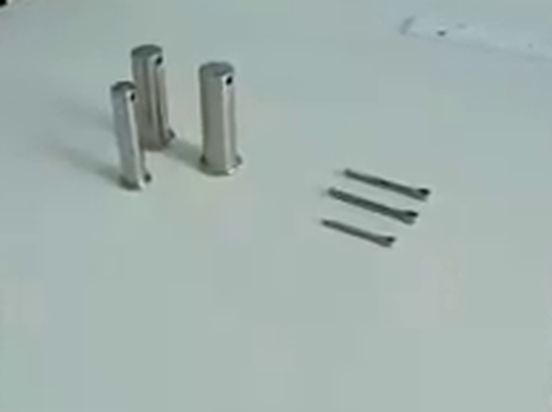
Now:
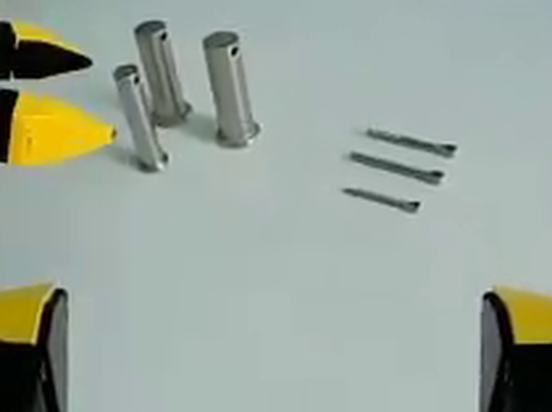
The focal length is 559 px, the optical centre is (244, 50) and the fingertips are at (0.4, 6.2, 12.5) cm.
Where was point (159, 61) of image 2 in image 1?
[151, 85]
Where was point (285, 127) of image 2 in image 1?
[266, 160]
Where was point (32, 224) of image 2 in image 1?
[9, 227]
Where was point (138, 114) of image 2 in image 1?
[129, 132]
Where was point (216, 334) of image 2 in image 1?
[195, 343]
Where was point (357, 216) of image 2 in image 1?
[333, 246]
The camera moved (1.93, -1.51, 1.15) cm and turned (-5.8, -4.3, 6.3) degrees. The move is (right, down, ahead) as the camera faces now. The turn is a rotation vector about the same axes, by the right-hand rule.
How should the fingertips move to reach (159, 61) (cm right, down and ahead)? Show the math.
Match in image 1: (151, 85)
Lens distortion: small
Corrected for the turn = (151, 85) rotated by (5.8, 4.3, -6.3) degrees = (195, 36)
Shift in x = 195 - 159 = 36 px
Pixels from centre = 195 - 244 = -49 px
Depth = (focal length · move right - pixels from centre · move ahead) / shift = (559 · 1.93 - (-49) · 1.15) / 36 = (1078.87 - (-56.35)) / 36 = 1135.22 / 36 = 31.5 cm
Right of the camera = (x - centre x) · depth / focal length = (159 - 244) · 31.5 / 559 = -4.8 cm
Down from the camera = (y - centre y) · depth / focal length = (61 - 50) · 31.5 / 559 = 0.6 cm
Offset = (right, down, depth) - fingertips = (-4.8, 0.6, 31.5) - (0.4, 6.2, 12.5) = (-5.2, -5.6, 19.0) cm
Between the fingers? no
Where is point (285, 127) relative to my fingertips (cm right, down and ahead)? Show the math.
Match in image 1: (266, 160)
Lens distortion: small
Corrected for the turn = (266, 160) rotated by (5.8, 4.3, -6.3) degrees = (316, 97)
Shift in x = 316 - 285 = 31 px
Pixels from centre = 316 - 244 = 72 px
Depth = (focal length · move right - pixels from centre · move ahead) / shift = (559 · 1.93 - 72 · 1.15) / 31 = (1078.87 - 82.8) / 31 = 996.07 / 31 = 32.1 cm
Right of the camera = (x - centre x) · depth / focal length = (285 - 244) · 32.1 / 559 = 2.4 cm
Down from the camera = (y - centre y) · depth / focal length = (127 - 50) · 32.1 / 559 = 4.4 cm
Offset = (right, down, depth) - fingertips = (2.4, 4.4, 32.1) - (0.4, 6.2, 12.5) = (2.0, -1.8, 19.6) cm
Between the fingers? no
